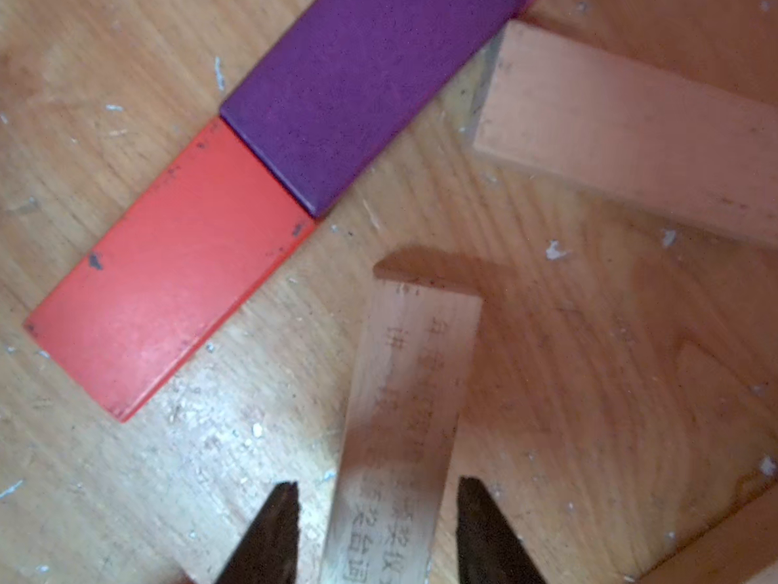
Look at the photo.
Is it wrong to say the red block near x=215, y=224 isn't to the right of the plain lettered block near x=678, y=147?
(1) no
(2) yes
1
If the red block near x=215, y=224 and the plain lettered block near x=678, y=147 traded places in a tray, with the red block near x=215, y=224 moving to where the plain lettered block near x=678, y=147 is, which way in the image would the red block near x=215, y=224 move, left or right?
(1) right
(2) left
1
